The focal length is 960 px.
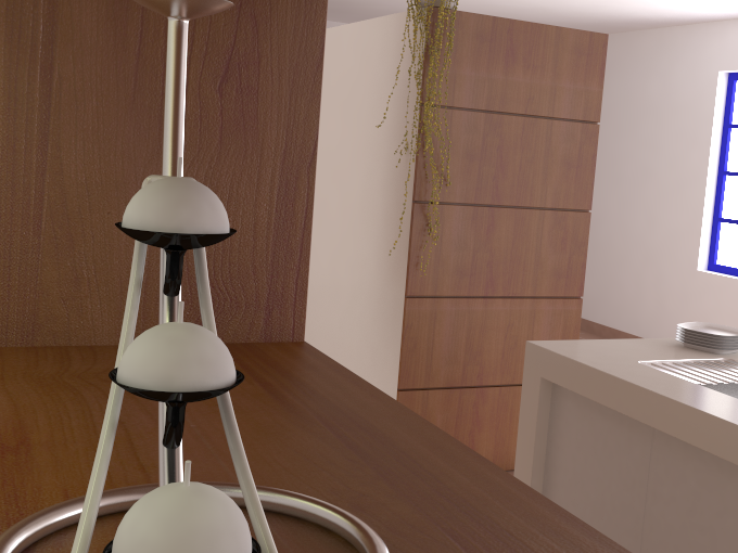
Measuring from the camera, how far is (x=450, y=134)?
3.99 m

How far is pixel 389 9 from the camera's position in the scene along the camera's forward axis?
24.7 feet

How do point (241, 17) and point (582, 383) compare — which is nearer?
point (241, 17)

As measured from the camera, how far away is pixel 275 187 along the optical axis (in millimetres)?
698

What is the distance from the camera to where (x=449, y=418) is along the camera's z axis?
420cm

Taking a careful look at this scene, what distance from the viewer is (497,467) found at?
18.3 inches

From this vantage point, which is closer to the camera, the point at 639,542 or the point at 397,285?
the point at 639,542

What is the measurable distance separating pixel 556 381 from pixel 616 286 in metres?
4.82

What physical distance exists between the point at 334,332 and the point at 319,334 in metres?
0.22

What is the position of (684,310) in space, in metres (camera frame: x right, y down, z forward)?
(2.32, 0.25, 6.97)

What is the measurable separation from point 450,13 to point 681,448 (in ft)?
6.85

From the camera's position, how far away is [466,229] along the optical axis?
4.09m

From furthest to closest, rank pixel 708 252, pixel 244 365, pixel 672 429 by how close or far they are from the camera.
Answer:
pixel 708 252
pixel 672 429
pixel 244 365

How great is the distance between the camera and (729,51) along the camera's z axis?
258 inches

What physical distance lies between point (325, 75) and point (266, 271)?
439 cm

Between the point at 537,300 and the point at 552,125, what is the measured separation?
2.58 ft

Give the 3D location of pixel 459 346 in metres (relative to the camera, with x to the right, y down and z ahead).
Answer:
(0.39, 0.30, 4.17)

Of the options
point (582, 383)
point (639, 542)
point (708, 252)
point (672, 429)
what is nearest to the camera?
point (672, 429)

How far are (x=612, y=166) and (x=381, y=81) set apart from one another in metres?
3.97

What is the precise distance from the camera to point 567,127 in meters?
4.21

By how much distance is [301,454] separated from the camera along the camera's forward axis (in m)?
0.47

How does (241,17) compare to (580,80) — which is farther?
(580,80)

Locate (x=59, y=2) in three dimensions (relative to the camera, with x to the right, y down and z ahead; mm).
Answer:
(-198, -176, 624)
